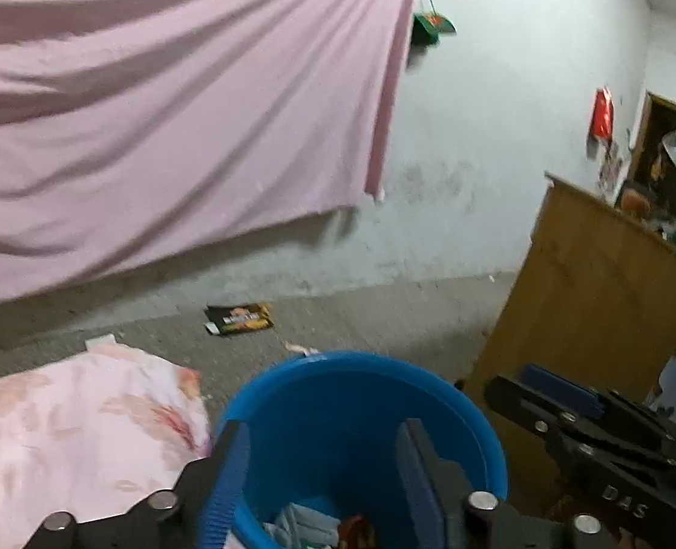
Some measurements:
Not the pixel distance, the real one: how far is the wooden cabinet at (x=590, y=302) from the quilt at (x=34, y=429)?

0.814m

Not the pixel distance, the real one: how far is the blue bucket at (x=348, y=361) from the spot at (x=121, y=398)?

0.235m

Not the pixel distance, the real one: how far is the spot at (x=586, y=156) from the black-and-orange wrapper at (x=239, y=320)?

2.417m

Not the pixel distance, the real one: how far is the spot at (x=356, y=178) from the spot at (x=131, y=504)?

1.061m

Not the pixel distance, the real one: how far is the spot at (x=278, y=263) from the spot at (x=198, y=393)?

0.917m

